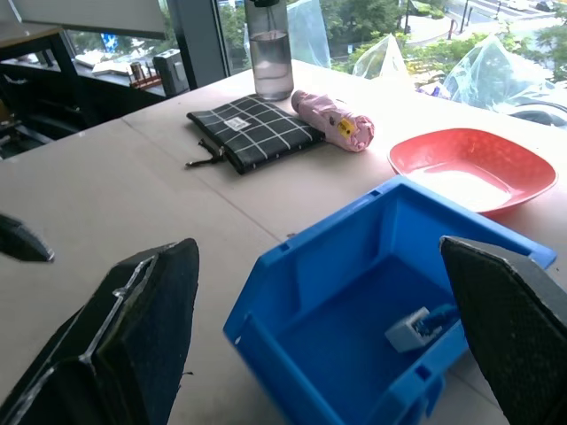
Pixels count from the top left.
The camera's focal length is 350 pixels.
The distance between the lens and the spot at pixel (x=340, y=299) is 11.4 in.
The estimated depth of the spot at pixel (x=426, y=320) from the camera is 9.5 in.
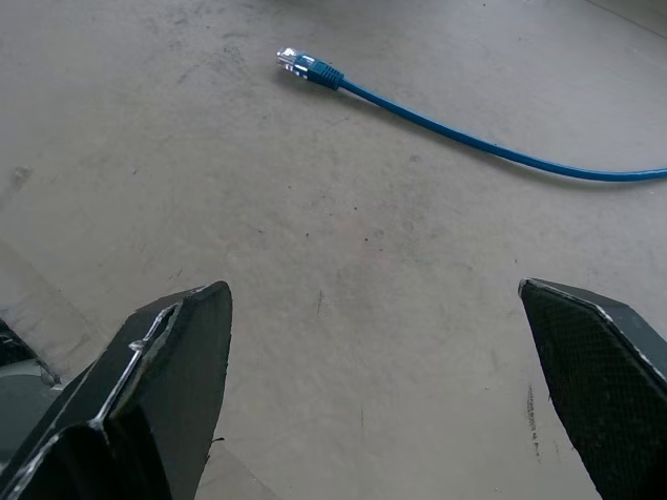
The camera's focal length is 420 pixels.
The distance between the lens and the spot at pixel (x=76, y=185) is 7.7 in.
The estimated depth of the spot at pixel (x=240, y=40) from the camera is 9.8 in.
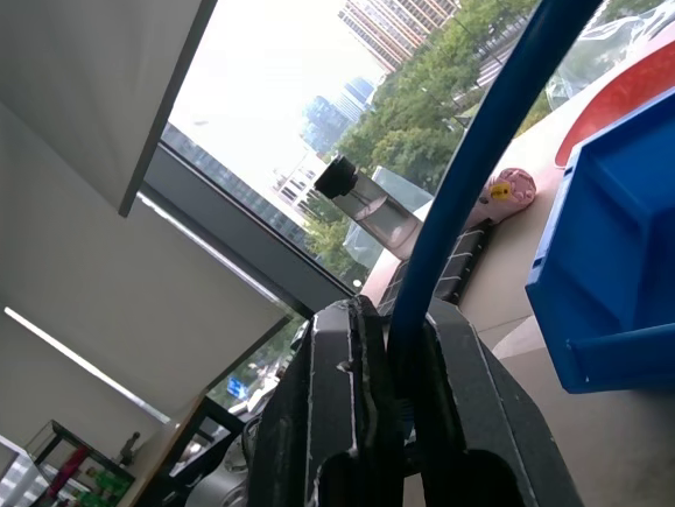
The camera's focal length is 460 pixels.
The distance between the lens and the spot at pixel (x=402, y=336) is 3.1 in.
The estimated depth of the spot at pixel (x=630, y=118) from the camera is 12.2 in.
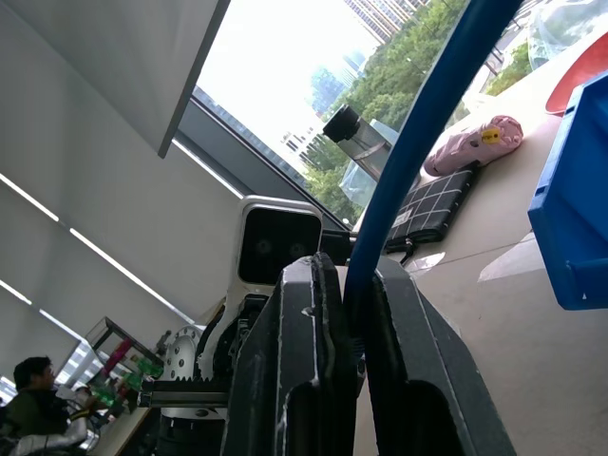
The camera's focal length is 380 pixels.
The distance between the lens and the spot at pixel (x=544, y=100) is 20.7 in.
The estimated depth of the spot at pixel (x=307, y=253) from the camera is 8.4 in.
